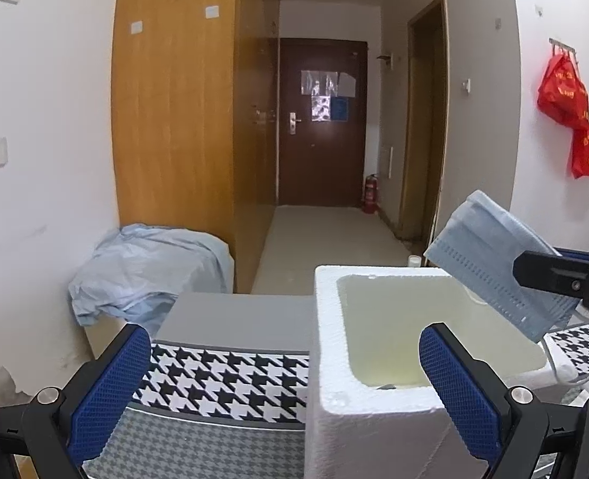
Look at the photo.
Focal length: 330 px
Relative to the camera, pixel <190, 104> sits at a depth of 1.25m.
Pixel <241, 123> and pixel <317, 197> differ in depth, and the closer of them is pixel <241, 123>.
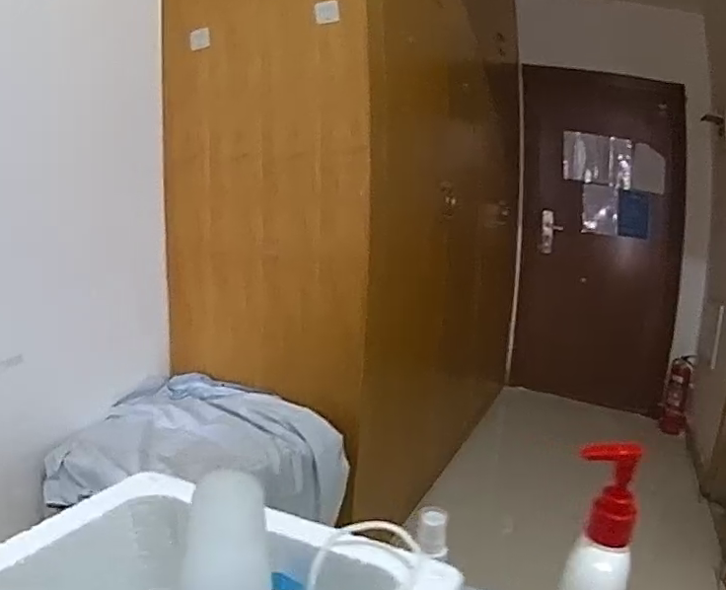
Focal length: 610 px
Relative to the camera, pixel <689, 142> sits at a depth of 3.26m.
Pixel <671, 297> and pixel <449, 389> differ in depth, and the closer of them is pixel <449, 389>.
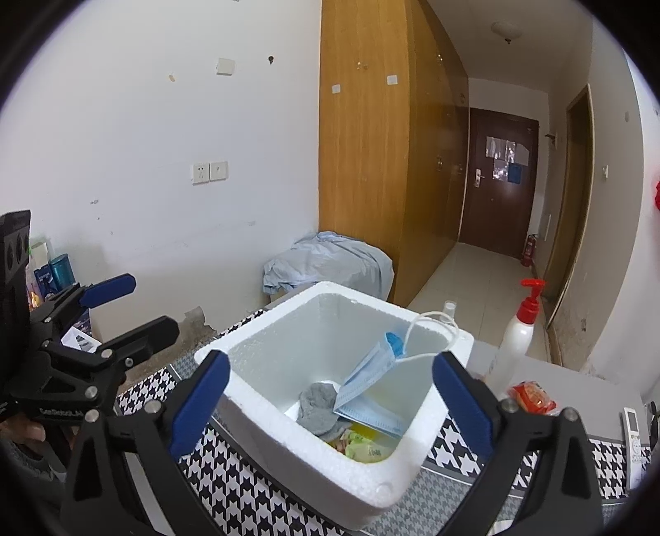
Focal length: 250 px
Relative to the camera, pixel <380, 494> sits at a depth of 0.09m.
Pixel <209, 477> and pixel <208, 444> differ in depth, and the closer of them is pixel <209, 477>.
